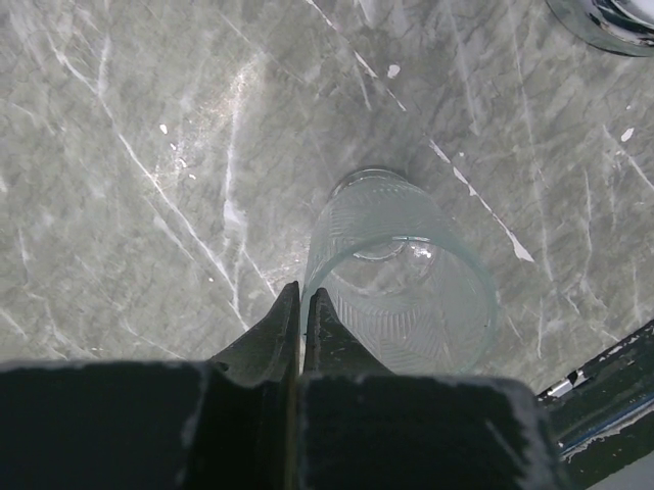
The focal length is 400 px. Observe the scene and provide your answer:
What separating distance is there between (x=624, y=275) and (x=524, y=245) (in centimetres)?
7.8

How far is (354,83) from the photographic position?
212 mm

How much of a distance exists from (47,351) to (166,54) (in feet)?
0.708

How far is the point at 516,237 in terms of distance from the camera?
0.830 feet

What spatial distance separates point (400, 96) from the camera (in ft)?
0.708

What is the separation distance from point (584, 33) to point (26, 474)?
0.871 feet

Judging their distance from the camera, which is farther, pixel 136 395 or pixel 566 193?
pixel 566 193

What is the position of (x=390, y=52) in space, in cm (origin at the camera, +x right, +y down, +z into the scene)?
(3.4, -10.2, 20.7)

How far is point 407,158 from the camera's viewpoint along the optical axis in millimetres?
230

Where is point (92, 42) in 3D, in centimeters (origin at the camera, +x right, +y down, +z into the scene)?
(-11.8, -10.4, 20.0)

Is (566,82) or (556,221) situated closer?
(566,82)

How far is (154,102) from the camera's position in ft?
0.696

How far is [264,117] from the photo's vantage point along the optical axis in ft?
0.715

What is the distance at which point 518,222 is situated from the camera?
249 millimetres

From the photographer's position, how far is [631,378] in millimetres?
303

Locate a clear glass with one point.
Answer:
[404,296]

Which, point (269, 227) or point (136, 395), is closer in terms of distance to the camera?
point (136, 395)

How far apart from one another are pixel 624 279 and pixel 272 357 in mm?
285
